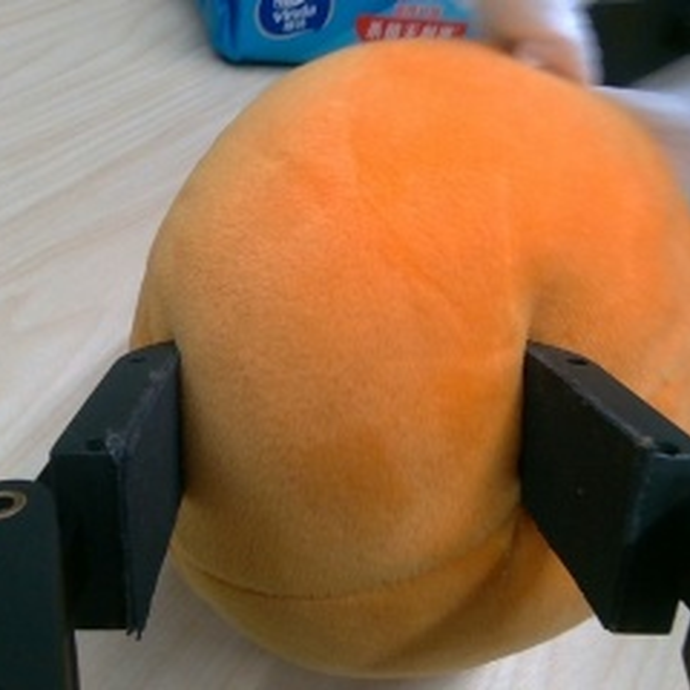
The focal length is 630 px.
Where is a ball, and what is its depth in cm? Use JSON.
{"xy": [403, 357], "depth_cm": 8.1}
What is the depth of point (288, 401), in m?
0.081
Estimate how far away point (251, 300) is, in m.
0.082
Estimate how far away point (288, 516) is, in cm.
8.3
